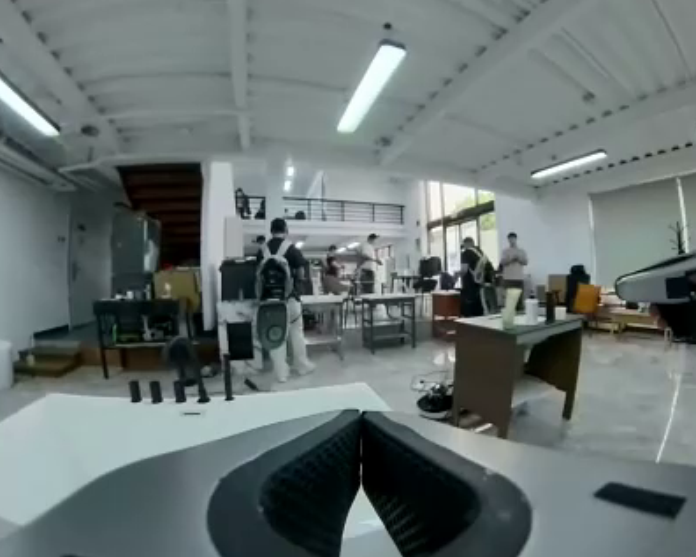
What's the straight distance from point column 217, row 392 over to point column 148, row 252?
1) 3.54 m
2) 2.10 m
2
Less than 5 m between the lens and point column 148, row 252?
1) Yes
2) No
1
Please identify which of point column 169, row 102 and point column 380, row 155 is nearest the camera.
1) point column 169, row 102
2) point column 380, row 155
1
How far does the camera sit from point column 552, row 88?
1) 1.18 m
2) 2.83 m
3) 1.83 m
3
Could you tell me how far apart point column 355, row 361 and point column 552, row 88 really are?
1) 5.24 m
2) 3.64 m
2
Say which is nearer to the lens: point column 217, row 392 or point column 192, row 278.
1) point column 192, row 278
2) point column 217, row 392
2
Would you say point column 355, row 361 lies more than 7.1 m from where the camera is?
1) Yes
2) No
2
